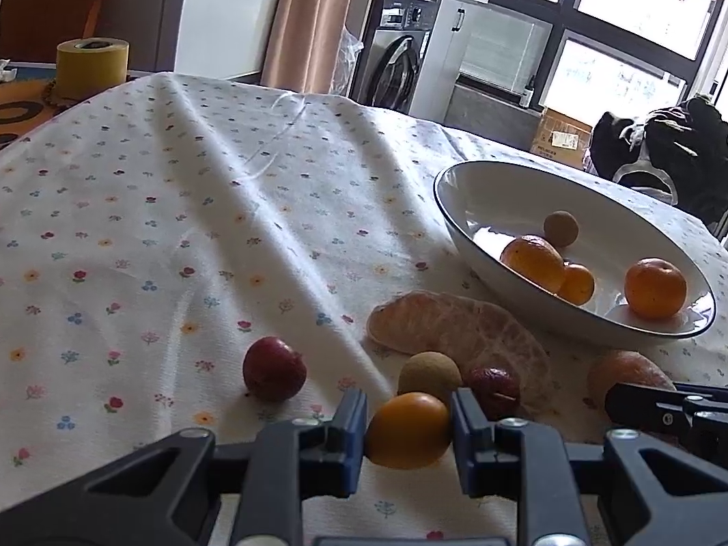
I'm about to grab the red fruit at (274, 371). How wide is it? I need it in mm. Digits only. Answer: 25
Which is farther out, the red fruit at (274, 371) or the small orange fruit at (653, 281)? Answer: small orange fruit
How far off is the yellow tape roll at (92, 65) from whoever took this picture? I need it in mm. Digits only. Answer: 391
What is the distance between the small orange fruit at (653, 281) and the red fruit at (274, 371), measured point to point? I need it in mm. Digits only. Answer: 243
